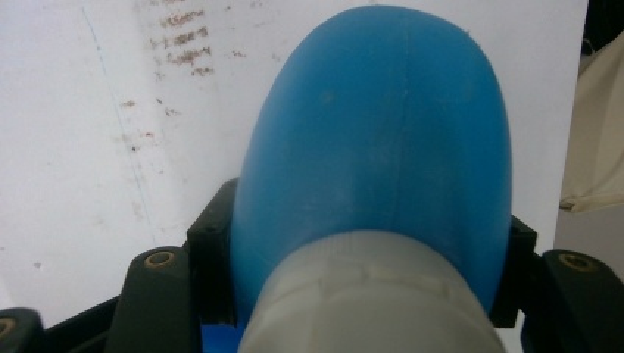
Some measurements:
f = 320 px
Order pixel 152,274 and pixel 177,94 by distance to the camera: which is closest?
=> Pixel 152,274
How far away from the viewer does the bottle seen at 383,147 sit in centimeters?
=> Approx. 7.0 cm
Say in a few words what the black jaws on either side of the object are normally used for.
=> Gripping objects
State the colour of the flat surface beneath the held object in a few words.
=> White with brown marks
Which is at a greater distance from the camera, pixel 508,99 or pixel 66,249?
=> Pixel 66,249
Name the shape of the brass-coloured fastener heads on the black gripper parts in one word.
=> Round
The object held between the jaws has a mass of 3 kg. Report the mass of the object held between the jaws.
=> 3 kg
